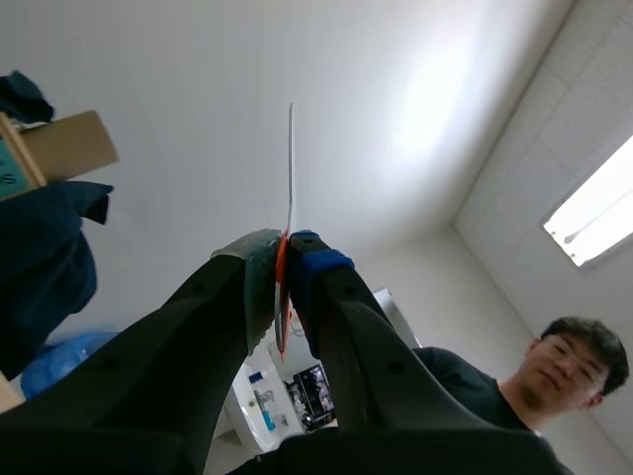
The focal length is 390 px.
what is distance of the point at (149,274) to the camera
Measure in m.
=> Judging by eye, the point at (149,274) is 1.60 m from the camera.
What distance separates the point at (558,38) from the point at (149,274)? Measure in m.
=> The direct distance between the point at (558,38) and the point at (149,274) works out to 1.87 m.
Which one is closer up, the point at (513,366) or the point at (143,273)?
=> The point at (513,366) and the point at (143,273) differ in depth, and the closer of them is the point at (143,273).
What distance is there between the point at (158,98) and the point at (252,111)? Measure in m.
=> The vector from the point at (158,98) to the point at (252,111) has a length of 0.27 m.
